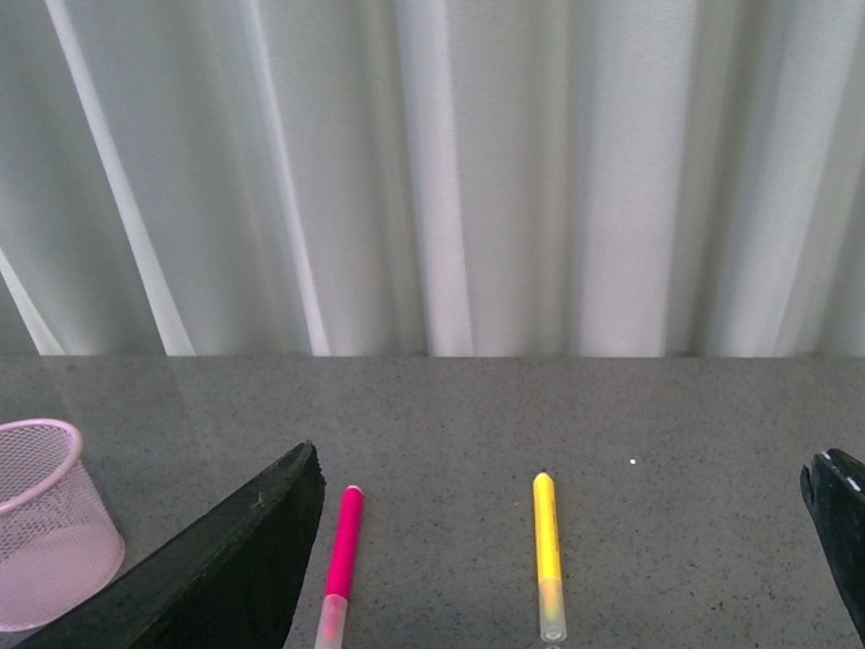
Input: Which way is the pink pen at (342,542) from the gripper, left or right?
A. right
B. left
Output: B. left
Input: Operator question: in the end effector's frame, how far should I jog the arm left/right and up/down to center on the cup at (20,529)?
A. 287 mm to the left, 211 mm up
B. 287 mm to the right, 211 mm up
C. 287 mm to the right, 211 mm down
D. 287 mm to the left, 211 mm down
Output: D. 287 mm to the left, 211 mm down
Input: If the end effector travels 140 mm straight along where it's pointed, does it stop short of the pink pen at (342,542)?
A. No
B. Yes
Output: B. Yes
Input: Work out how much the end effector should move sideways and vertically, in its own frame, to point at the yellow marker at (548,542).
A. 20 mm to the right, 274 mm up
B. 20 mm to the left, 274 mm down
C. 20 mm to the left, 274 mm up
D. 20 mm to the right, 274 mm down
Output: D. 20 mm to the right, 274 mm down
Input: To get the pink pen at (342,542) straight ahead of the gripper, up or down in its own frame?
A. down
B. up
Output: A. down
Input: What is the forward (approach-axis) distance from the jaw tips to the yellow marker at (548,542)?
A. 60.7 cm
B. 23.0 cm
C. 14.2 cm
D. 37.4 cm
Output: B. 23.0 cm
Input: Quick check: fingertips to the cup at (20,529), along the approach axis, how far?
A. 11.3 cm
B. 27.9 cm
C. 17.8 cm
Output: C. 17.8 cm
